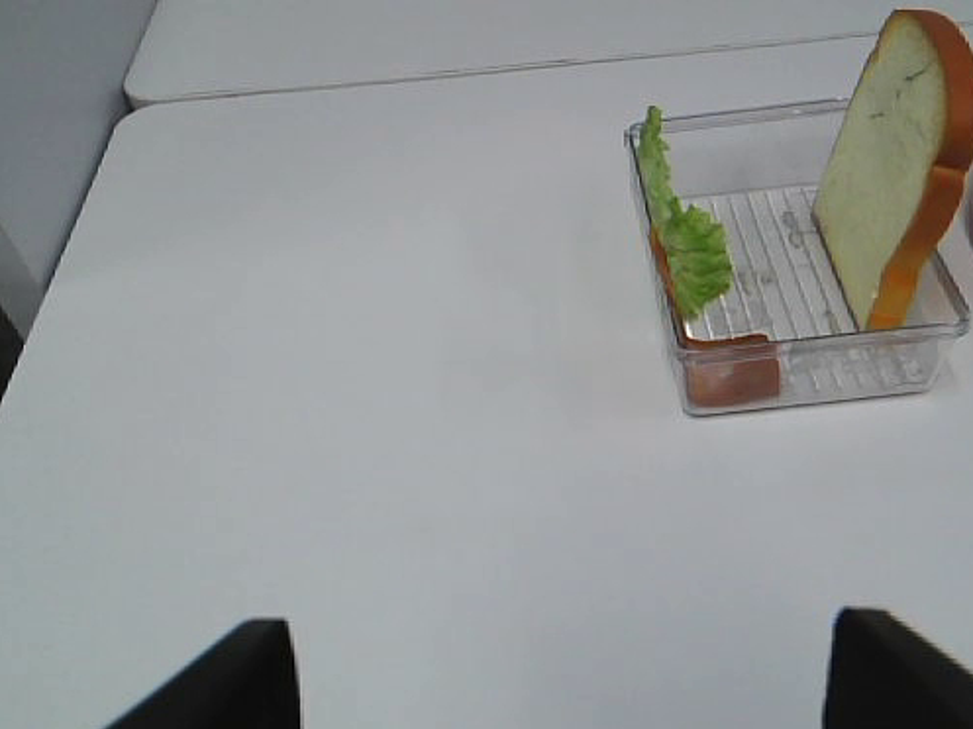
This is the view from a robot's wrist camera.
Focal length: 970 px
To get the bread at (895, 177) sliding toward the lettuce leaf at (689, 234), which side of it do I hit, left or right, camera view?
Right

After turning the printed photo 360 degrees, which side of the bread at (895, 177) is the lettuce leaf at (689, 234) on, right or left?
Left

